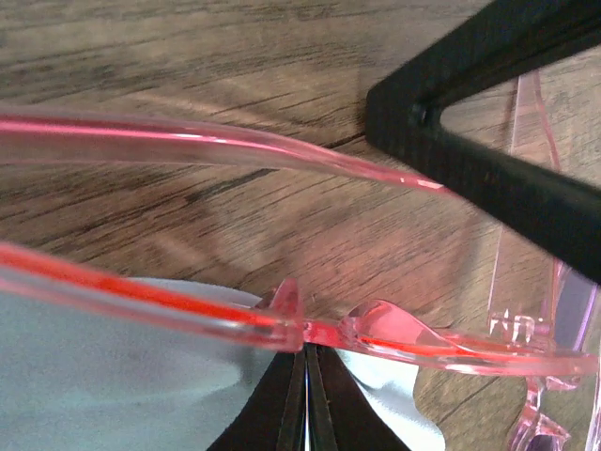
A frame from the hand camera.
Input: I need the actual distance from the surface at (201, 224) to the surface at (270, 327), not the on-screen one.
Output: 3.1 centimeters
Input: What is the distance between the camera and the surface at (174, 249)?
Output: The depth is 8.1 centimeters.
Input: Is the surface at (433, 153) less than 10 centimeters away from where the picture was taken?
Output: yes
